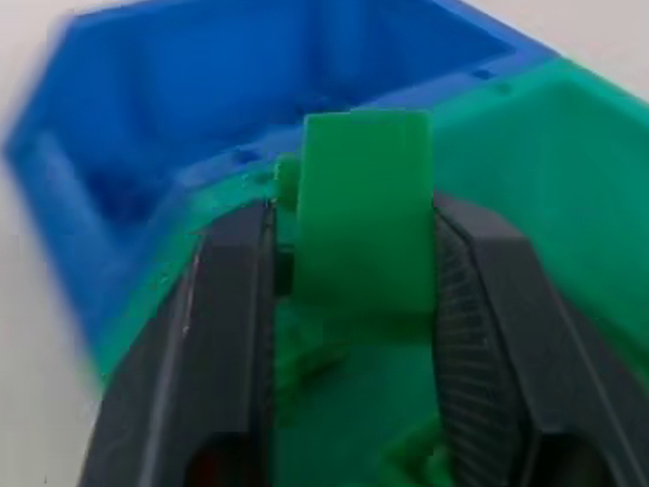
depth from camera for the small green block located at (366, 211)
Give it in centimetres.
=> ~9.0 centimetres
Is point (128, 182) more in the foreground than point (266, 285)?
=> No
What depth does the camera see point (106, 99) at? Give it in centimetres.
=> ~26.3 centimetres
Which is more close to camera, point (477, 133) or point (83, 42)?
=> Point (477, 133)
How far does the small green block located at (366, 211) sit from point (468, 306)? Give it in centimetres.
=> ~2.3 centimetres
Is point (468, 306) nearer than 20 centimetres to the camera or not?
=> Yes
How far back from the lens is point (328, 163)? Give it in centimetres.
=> ~9.2 centimetres
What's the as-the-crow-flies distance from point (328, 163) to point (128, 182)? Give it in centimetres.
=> ~20.5 centimetres
